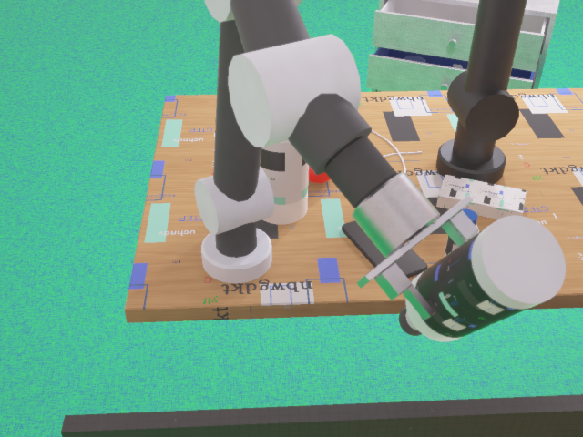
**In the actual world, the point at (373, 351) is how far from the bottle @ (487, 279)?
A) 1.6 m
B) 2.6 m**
A) 1.6 m

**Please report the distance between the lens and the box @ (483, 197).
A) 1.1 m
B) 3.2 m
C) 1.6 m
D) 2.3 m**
A) 1.1 m

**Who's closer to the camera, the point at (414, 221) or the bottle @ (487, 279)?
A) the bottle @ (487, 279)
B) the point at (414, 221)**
A) the bottle @ (487, 279)

